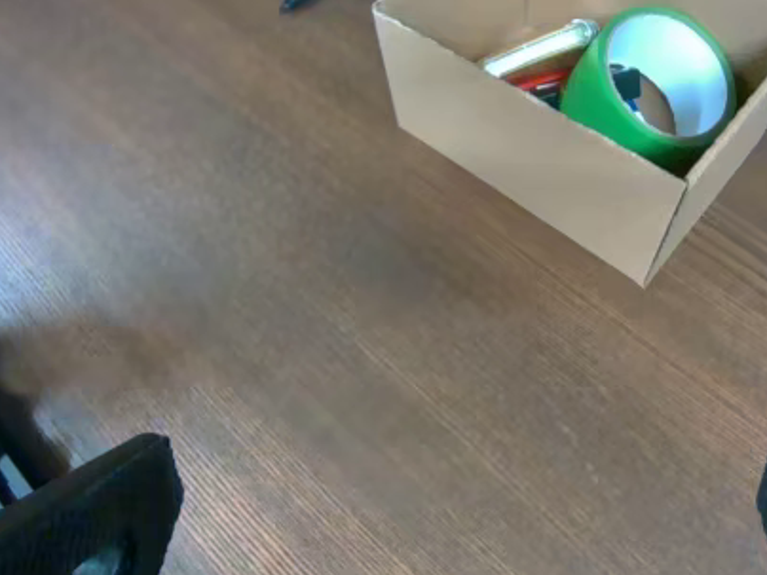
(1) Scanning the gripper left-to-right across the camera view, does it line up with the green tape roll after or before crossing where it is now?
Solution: after
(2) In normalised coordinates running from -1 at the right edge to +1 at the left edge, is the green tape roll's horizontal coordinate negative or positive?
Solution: negative
